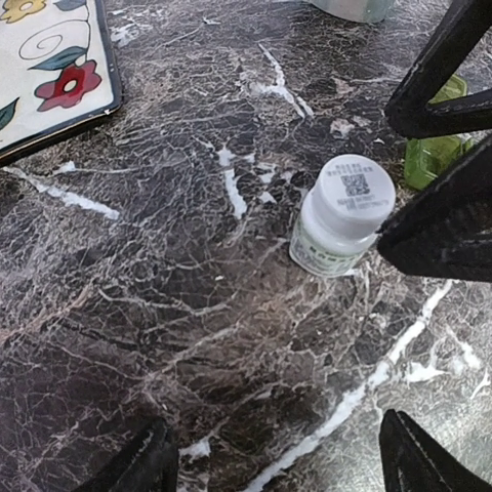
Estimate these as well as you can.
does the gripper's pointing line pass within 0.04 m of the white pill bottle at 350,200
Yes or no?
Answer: No.
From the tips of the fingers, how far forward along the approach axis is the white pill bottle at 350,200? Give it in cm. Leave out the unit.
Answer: 3.8
